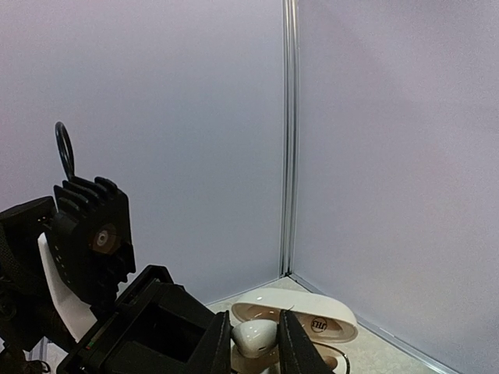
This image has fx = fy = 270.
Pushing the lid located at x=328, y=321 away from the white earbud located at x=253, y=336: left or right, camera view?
right

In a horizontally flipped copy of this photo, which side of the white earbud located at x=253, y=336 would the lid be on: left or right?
left

